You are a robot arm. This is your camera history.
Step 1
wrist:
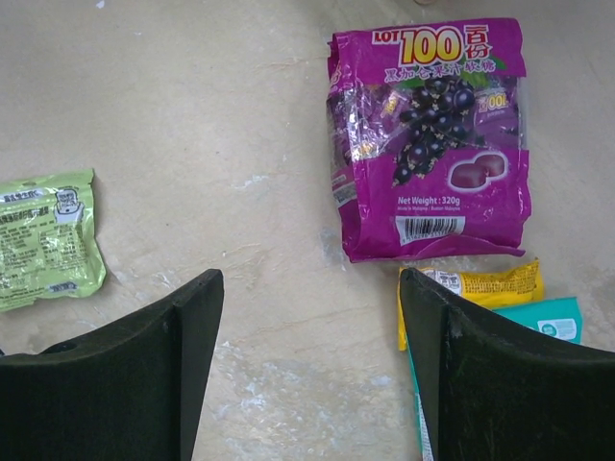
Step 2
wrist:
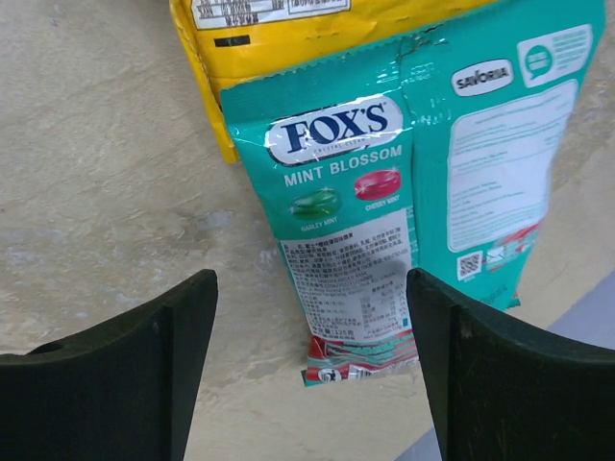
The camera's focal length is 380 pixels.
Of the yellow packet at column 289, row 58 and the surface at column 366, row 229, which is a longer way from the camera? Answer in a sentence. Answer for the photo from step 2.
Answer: Out of the yellow packet at column 289, row 58 and the surface at column 366, row 229, the one further from the camera is the surface at column 366, row 229.
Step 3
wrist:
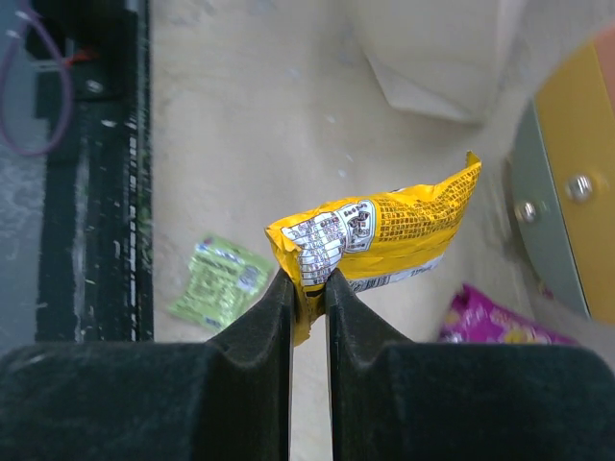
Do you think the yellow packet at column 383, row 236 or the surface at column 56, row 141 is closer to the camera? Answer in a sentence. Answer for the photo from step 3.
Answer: When the yellow packet at column 383, row 236 and the surface at column 56, row 141 are compared by distance to the camera, the closer is the yellow packet at column 383, row 236.
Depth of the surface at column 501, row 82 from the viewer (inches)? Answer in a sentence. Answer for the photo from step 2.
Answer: Seen from the camera, the surface at column 501, row 82 lies at a depth of 5.0 in.
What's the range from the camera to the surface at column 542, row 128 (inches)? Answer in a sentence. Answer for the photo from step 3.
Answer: The camera sees the surface at column 542, row 128 at a depth of 13.8 in.
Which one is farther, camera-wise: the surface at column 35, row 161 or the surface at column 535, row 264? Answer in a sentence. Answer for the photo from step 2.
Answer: Of the surface at column 35, row 161 and the surface at column 535, row 264, the camera is farther from the surface at column 535, row 264.
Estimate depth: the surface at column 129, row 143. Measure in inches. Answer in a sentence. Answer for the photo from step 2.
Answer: Looking through the camera, the surface at column 129, row 143 is about 5.1 in away.
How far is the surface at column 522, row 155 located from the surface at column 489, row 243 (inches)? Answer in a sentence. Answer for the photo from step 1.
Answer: The real-world distance between the surface at column 522, row 155 and the surface at column 489, row 243 is approximately 2.5 in.
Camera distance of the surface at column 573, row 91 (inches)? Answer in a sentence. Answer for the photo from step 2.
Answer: The estimated depth of the surface at column 573, row 91 from the camera is 5.5 in.
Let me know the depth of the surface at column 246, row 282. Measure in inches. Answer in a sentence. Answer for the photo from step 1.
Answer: The distance between the lens and the surface at column 246, row 282 is 11.7 in.
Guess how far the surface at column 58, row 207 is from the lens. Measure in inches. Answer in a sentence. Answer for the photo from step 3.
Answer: The distance from the camera to the surface at column 58, row 207 is 17.7 in.
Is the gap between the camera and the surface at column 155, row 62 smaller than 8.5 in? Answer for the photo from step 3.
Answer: no
